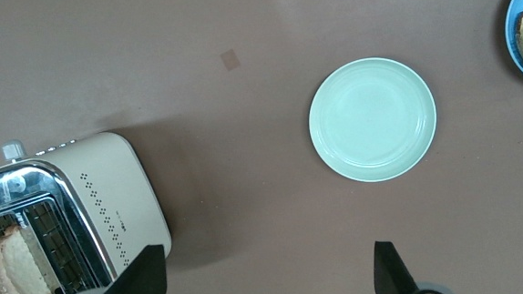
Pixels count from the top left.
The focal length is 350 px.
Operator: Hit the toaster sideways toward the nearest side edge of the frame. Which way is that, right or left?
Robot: Left.
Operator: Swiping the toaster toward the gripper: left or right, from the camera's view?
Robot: Right.
